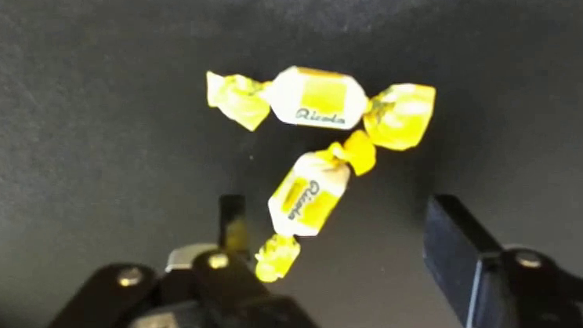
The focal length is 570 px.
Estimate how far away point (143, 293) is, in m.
0.111
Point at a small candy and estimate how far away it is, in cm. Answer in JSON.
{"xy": [305, 197], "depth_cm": 16.7}
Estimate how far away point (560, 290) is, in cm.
11.2
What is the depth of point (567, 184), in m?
0.173
